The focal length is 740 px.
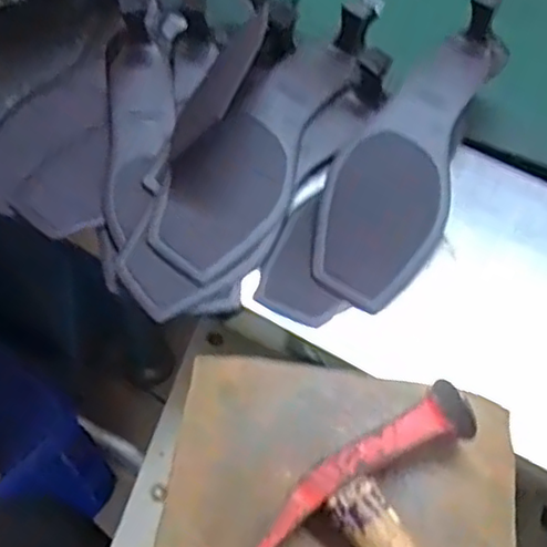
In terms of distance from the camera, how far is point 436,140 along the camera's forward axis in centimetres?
50.8

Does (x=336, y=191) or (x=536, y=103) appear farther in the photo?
(x=536, y=103)

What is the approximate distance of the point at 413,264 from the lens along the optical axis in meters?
0.481

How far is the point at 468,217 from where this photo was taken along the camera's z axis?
0.510 m

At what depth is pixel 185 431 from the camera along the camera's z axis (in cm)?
39.1

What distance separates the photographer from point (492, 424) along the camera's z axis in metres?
0.412

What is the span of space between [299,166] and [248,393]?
0.603 feet

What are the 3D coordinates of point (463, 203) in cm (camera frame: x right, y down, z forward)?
(13.1, -4.9, 51.5)

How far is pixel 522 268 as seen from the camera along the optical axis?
494 millimetres

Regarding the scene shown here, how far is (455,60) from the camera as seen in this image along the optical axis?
1.795 feet

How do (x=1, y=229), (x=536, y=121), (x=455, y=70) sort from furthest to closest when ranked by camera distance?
1. (x=1, y=229)
2. (x=536, y=121)
3. (x=455, y=70)

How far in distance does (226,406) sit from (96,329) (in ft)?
2.739

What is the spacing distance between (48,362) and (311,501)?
0.898 m

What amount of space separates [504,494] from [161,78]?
1.228ft

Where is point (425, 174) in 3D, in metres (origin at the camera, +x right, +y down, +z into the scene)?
(0.102, -0.066, 0.498)

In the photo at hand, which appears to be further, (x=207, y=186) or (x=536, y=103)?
(x=536, y=103)

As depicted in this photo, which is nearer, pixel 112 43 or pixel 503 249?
pixel 503 249

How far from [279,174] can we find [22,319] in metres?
0.763

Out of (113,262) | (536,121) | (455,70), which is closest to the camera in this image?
(113,262)

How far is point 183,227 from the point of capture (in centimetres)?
48.4

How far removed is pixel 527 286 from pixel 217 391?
0.224 metres

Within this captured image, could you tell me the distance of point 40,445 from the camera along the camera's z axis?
928mm

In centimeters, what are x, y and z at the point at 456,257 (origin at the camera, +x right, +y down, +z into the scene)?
(12.2, -1.1, 49.3)
